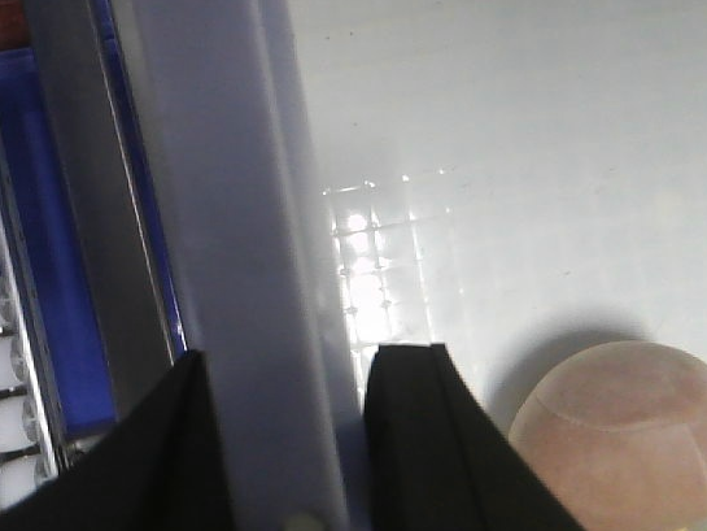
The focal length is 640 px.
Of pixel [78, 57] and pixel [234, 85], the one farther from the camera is pixel [78, 57].
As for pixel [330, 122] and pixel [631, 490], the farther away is pixel [330, 122].
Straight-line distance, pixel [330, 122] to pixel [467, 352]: 4.6 in.
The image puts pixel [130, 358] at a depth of 13.3 in.
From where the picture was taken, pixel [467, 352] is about 11.1 in away.
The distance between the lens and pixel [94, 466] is 3.0 in.
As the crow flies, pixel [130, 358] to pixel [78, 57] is 6.6 in.
